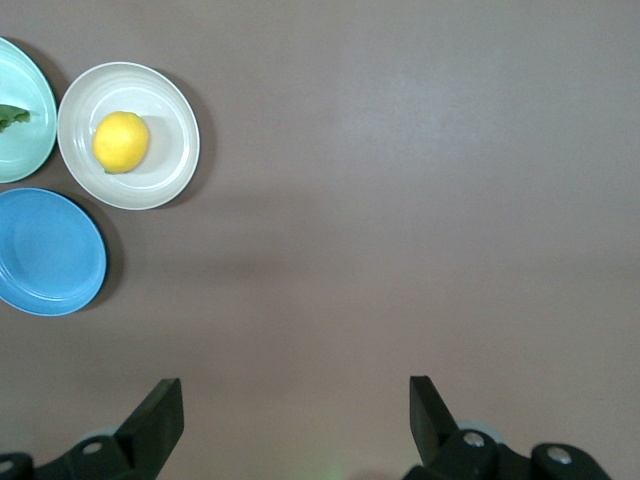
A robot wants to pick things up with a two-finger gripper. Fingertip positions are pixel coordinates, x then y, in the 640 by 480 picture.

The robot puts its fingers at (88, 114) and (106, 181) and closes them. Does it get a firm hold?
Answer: No

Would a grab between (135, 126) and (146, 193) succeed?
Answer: No

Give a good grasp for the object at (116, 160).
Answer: [[94, 126], [155, 153]]

